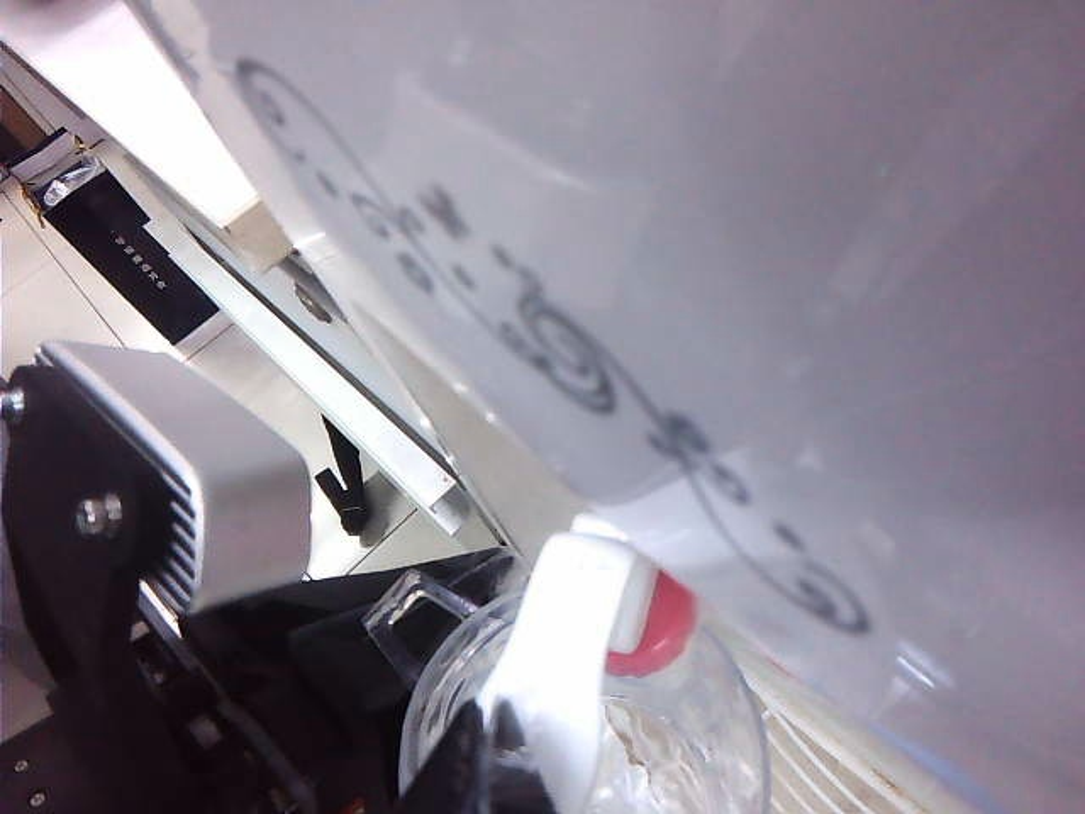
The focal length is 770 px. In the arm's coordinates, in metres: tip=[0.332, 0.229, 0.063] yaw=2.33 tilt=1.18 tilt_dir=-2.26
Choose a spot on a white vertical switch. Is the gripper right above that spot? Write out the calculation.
White vertical switch: pixel (568, 653)
Going straight down, the gripper lands at: (487, 710)
Gap right in the image ≈ 0.010 m
Gap up in the image ≈ 0.007 m
Image right, in the arm's axes = (cos(yaw), sin(yaw)) = (cos(2.33), sin(2.33)) = (-0.688, 0.725)
Image up, in the arm's axes = (-sin(yaw), cos(yaw)) = (-0.725, -0.688)
Move = gap right · image right + gap up · image up = 0.010 · (-0.688, 0.725) + 0.007 · (-0.725, -0.688) = (-0.012, 0.002) m
Target = tip + move = (0.332, 0.229) + (-0.012, 0.002) = (0.320, 0.231) m
Distance to move = √((-0.012)² + 0.002²) = 0.012 m
Lined up (within 0.02 m)? 0.012 < 0.02, so yes
